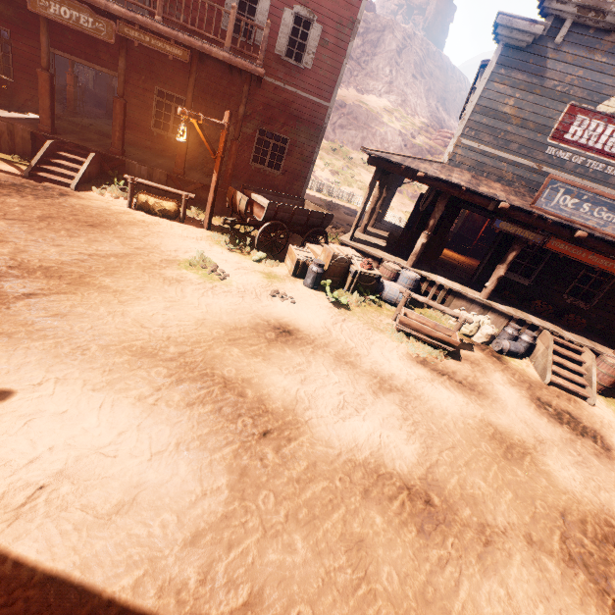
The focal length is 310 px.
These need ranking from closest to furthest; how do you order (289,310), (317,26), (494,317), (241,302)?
1. (241,302)
2. (289,310)
3. (494,317)
4. (317,26)

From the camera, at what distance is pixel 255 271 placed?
27.7 feet

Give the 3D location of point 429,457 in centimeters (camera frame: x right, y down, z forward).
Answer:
(179, 222, 463)

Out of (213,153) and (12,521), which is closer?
(12,521)

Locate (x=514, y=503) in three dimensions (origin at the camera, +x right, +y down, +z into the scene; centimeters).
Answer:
(289, 275, 440)

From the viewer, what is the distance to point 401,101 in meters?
59.8

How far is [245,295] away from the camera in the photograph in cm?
708

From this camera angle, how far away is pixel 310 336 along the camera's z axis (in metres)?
6.48

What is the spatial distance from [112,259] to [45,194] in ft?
12.8

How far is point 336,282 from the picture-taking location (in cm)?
918

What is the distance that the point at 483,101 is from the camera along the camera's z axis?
979cm

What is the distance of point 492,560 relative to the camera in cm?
356

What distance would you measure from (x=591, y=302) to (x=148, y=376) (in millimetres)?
13220

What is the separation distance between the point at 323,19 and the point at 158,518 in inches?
613

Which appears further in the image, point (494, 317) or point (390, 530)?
point (494, 317)

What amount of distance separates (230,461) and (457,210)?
1072 cm

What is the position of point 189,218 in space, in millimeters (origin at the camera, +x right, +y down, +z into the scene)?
(-3953, -2984, 10510)

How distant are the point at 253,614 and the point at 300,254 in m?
7.61

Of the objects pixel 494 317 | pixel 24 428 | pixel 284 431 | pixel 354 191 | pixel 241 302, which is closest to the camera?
pixel 24 428

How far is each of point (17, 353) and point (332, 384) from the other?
4.30m

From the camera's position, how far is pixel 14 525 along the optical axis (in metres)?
2.47

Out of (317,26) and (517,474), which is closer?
(517,474)

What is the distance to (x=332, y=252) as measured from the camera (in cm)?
859
